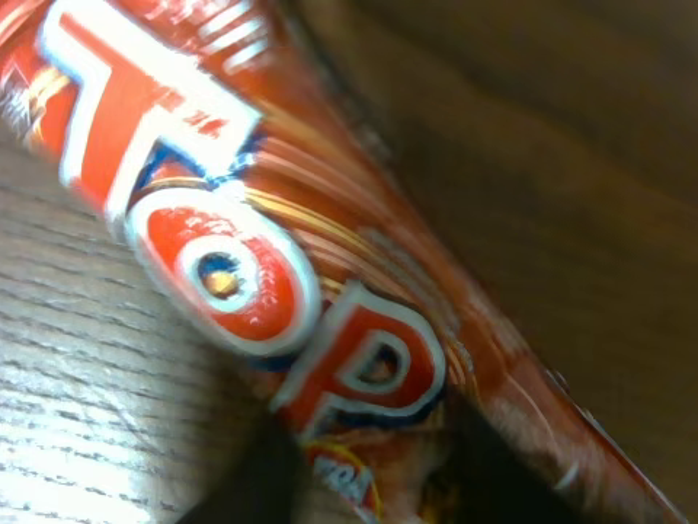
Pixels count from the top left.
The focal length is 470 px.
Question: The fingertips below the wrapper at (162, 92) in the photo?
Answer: yes

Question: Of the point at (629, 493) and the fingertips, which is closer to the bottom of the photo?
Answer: the point at (629, 493)

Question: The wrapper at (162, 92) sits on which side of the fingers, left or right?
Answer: left

